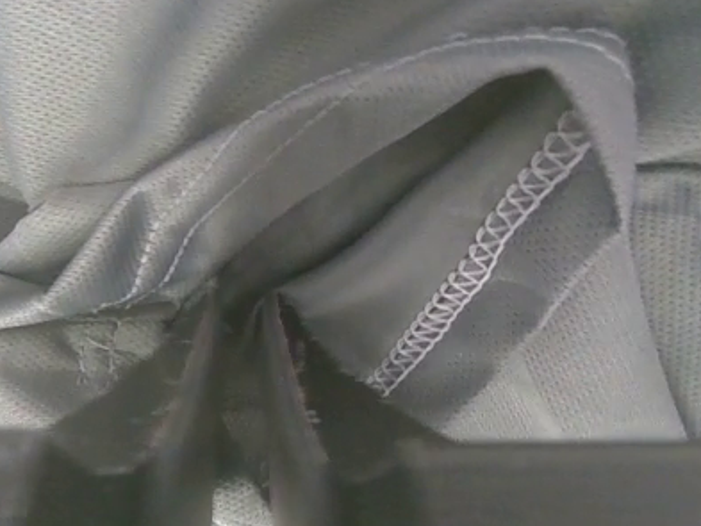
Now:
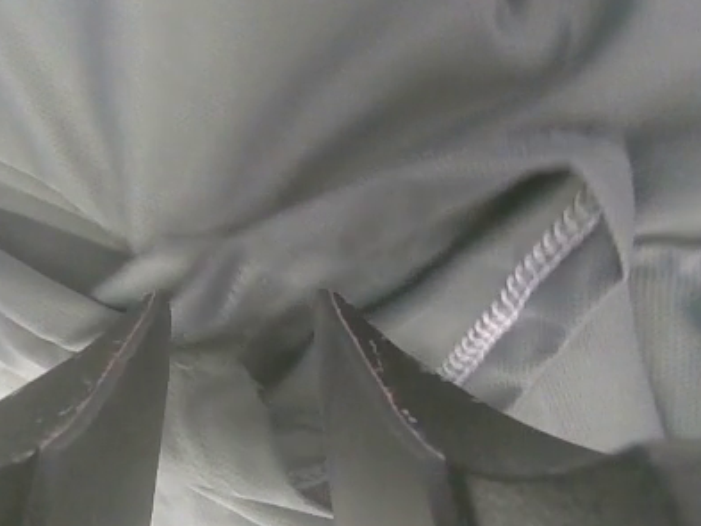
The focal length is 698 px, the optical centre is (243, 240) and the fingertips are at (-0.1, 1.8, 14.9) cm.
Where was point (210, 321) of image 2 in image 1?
[122, 291]
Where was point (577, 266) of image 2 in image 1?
[562, 211]
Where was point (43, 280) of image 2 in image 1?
out of view
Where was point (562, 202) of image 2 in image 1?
[544, 125]
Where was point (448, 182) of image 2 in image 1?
[395, 100]
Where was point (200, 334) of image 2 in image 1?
[112, 306]
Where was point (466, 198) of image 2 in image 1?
[416, 122]
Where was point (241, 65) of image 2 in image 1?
out of view
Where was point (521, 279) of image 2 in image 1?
[493, 230]
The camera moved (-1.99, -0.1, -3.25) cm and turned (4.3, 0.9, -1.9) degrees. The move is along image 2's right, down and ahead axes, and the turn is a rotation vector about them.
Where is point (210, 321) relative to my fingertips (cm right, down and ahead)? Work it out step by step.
Match in image 1: (122, 291)
Lens distortion: small
With the camera's turn undone = (122, 291) rotated by (-4.3, -0.9, 1.9) degrees = (107, 340)
Disparity in x = 107 - 210 = -103 px
Pixels from centre = 107 - 243 = -136 px
Depth = (focal length · move right - pixels from centre · move ahead) / disparity = (698 · (-1.99) - (-136) · (-3.25)) / (-103) = (-1389.02 - 442) / (-103) = -1831.02 / (-103) = 17.8 cm
Right of the camera = (x - centre x) · depth / focal length = (210 - 243) · 17.8 / 698 = -0.8 cm
Down from the camera = (y - centre y) · depth / focal length = (321 - 240) · 17.8 / 698 = 2.1 cm
From the fingertips = (right, down, depth) - fingertips = (-0.8, 2.1, 17.8) - (-0.1, 1.8, 14.9) = (-0.7, 0.3, 2.9) cm
Between the fingers? no
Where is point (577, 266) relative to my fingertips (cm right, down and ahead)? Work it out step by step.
Match in image 1: (562, 211)
Lens distortion: small
With the camera's turn undone = (562, 211) rotated by (-4.3, -0.9, 1.9) degrees = (549, 274)
Disparity in x = 549 - 577 = -28 px
Pixels from centre = 549 - 243 = 306 px
Depth = (focal length · move right - pixels from centre · move ahead) / disparity = (698 · (-1.99) - 306 · (-3.25)) / (-28) = (-1389.02 - (-994.5)) / (-28) = -394.52 / (-28) = 14.1 cm
Right of the camera = (x - centre x) · depth / focal length = (577 - 243) · 14.1 / 698 = 6.7 cm
Down from the camera = (y - centre y) · depth / focal length = (266 - 240) · 14.1 / 698 = 0.5 cm
From the fingertips = (right, down, depth) - fingertips = (6.7, 0.5, 14.1) - (-0.1, 1.8, 14.9) = (6.8, -1.3, -0.8) cm
Between the fingers? no
